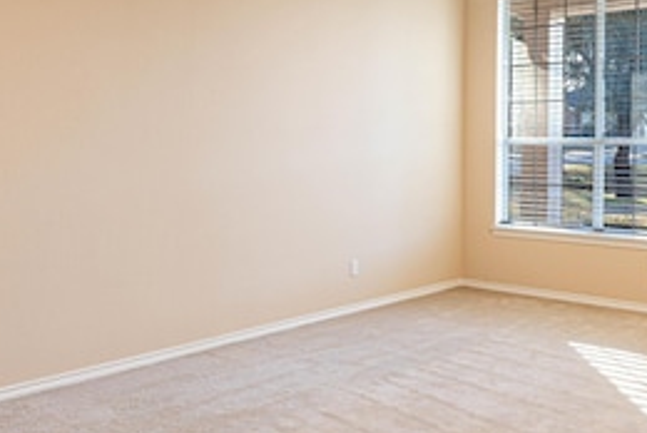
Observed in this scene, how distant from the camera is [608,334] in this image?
508cm

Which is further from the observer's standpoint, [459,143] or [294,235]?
[459,143]

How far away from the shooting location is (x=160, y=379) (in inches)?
174

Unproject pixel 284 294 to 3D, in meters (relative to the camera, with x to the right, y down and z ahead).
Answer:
(-0.24, 0.55, 5.49)

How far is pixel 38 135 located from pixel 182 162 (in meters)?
0.90

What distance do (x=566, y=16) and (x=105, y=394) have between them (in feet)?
15.3

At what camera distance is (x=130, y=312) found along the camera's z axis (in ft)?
15.3

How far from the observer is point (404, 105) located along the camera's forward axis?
6.29m

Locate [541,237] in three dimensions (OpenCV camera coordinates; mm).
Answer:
(1930, 180, 6420)

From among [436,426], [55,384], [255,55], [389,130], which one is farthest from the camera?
[389,130]

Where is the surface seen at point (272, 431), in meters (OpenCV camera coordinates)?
(-0.21, 0.98, 3.59)

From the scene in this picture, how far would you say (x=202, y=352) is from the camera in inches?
195

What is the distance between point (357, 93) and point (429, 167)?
44.8 inches

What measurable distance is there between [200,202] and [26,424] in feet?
5.45

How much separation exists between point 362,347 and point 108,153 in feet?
6.49

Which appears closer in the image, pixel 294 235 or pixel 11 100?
pixel 11 100

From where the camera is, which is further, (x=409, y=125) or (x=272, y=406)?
(x=409, y=125)

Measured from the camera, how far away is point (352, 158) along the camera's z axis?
19.3 ft

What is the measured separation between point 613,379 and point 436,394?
1.04m

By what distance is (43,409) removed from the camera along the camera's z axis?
13.1 feet

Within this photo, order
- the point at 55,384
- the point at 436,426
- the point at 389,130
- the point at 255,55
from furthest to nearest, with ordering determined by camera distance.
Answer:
the point at 389,130
the point at 255,55
the point at 55,384
the point at 436,426

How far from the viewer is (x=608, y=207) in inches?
241

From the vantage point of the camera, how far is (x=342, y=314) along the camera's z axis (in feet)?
19.2
